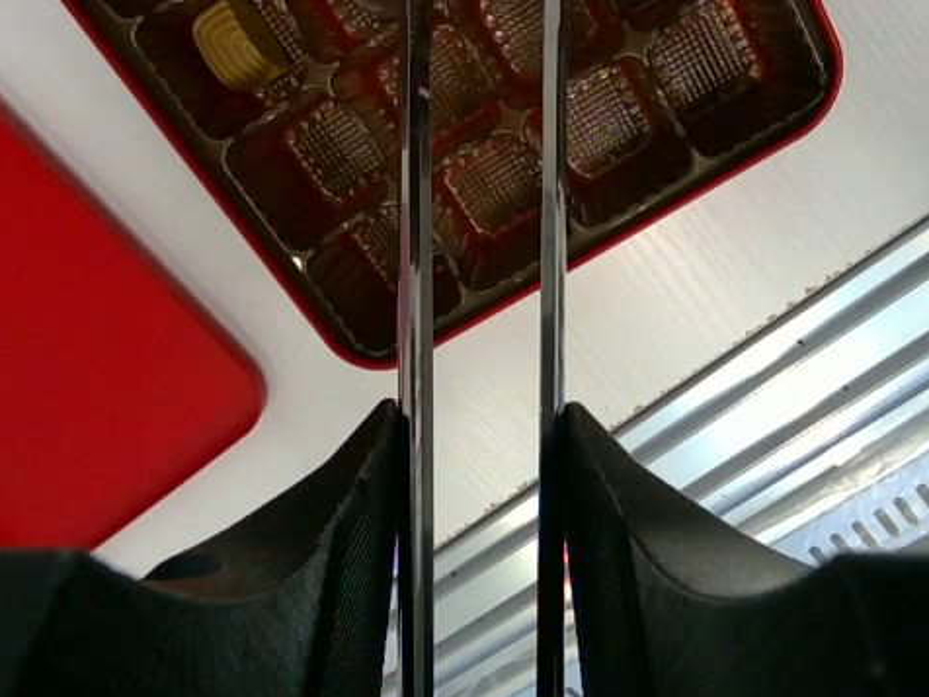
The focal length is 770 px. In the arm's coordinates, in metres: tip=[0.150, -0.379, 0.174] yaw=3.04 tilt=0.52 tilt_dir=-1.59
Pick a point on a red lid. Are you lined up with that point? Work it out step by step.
Red lid: pixel (55, 385)
Spot straight below the gripper: (499, 264)
Gap right in the picture ≈ -0.195 m
Gap up in the picture ≈ -0.070 m
Picture right, in the arm's axes = (cos(yaw), sin(yaw)) = (cos(3.04), sin(3.04)) = (-0.995, 0.101)
Picture up, in the arm's axes = (-sin(yaw), cos(yaw)) = (-0.101, -0.995)
Move = gap right × picture right + gap up × picture up = -0.195 × (-0.995, 0.101) + (-0.070) × (-0.101, -0.995) = (0.201, 0.050) m
Goal = tip + move = (0.150, -0.379) + (0.201, 0.050) = (0.351, -0.329) m
Distance to move = √(0.201² + 0.050²) = 0.207 m
Lined up (within 0.02 m)? 0.207 ≥ 0.02, so no
